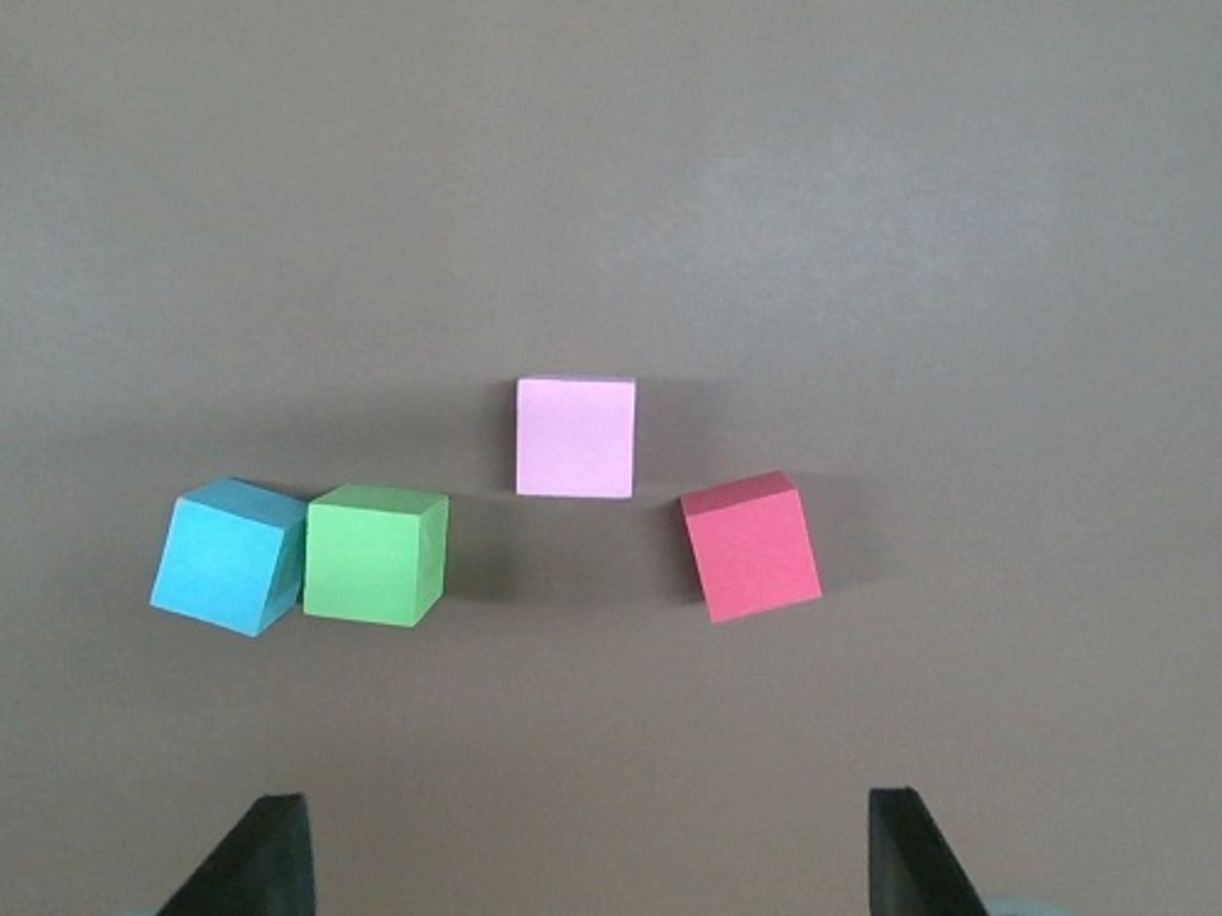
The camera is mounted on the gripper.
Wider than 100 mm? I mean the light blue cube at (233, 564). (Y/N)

N.

